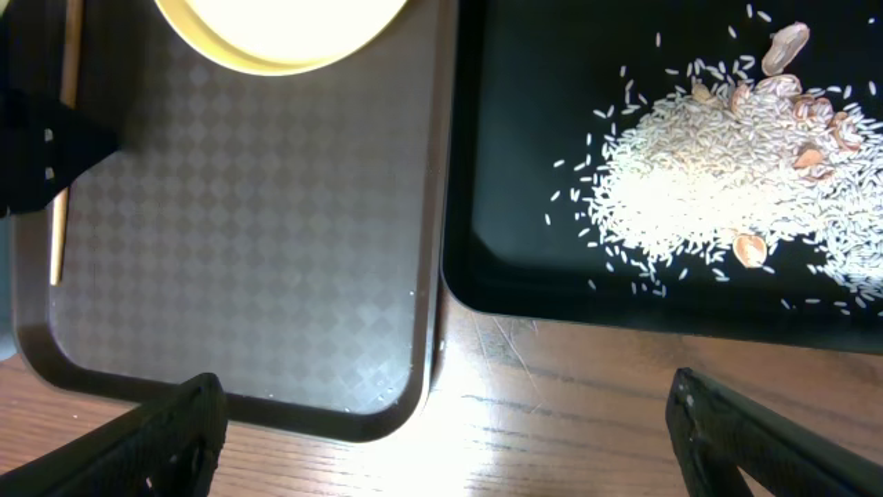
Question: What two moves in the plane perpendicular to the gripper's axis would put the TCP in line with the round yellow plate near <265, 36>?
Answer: It's 0.107 meters left and 0.075 meters up.

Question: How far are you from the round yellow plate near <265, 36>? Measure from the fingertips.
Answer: Looks like 0.263 meters.

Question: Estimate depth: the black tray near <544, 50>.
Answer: Approximately 0.248 meters.

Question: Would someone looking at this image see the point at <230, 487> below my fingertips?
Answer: Yes.

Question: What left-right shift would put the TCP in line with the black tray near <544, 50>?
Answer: My estimate is 0.058 meters right.

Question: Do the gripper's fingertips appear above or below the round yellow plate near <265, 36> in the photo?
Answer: In the photo, the gripper's fingertips are below the round yellow plate near <265, 36>.

